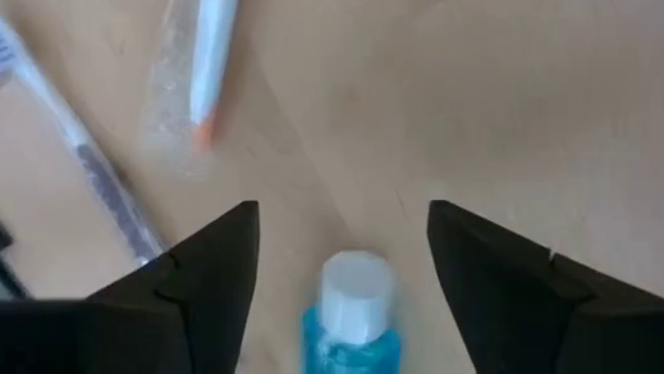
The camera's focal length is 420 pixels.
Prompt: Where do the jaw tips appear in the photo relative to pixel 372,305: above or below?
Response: above

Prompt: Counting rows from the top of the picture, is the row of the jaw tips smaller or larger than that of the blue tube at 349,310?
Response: smaller

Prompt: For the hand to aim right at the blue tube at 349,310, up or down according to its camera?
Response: down

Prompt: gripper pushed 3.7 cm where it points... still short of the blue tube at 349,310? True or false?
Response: false

